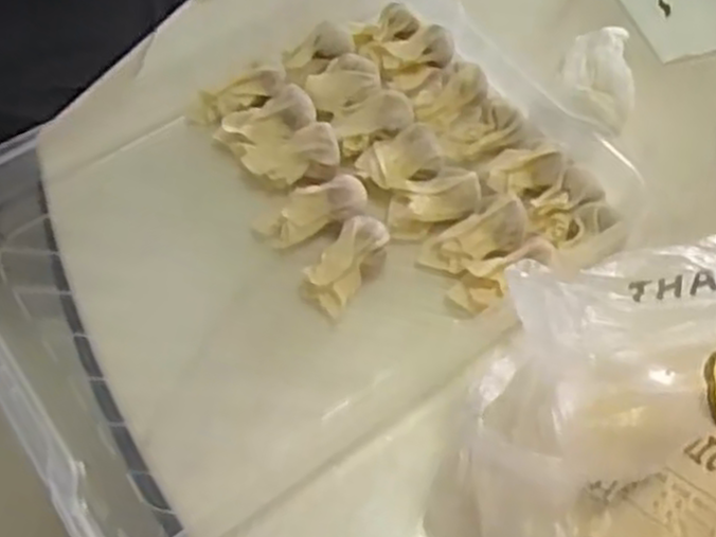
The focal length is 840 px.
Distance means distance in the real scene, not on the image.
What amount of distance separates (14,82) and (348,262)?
69.1 cm

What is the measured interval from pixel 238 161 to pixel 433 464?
18.2 cm

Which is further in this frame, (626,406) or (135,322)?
(135,322)

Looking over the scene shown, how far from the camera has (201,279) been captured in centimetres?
41.4

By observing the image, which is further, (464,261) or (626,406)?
(464,261)

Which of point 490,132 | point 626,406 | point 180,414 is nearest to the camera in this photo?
point 626,406

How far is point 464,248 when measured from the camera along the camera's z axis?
408 millimetres

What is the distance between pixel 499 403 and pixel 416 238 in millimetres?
133

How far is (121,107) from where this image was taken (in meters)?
0.46

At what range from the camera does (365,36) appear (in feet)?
1.54

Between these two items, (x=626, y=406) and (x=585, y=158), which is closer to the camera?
(x=626, y=406)

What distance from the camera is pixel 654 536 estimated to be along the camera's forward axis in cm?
29.2

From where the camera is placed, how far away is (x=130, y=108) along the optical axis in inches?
18.01

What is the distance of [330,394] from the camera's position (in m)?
0.39

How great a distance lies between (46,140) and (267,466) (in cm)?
21.2

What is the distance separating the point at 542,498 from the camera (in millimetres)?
315

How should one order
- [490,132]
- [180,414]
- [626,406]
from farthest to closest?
[490,132], [180,414], [626,406]

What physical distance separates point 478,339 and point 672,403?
0.401 ft

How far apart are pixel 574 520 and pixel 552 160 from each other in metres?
0.19

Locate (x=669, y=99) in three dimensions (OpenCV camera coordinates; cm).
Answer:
(17.7, -9.6, 47.3)

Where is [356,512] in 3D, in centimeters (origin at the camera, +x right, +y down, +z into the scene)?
(-0.1, 10.4, 35.9)

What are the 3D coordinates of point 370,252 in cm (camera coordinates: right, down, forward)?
(0.6, -0.7, 39.9)

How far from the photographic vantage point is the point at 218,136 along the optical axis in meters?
0.44
